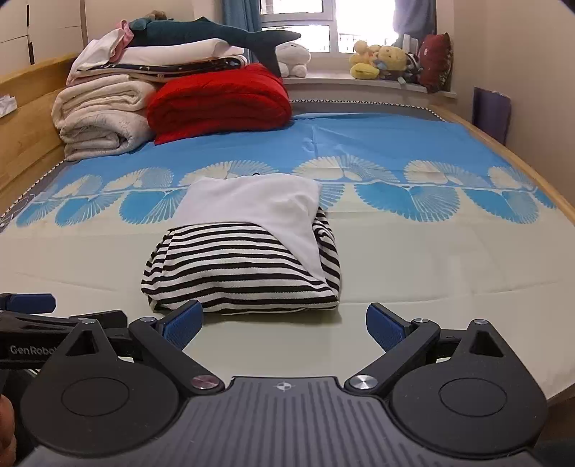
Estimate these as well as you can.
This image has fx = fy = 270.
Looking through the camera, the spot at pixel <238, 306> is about 13.2in away.
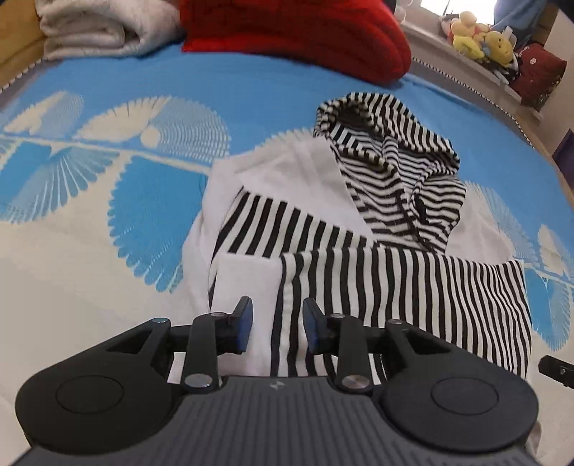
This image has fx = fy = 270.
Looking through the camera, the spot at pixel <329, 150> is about 11.8in away.
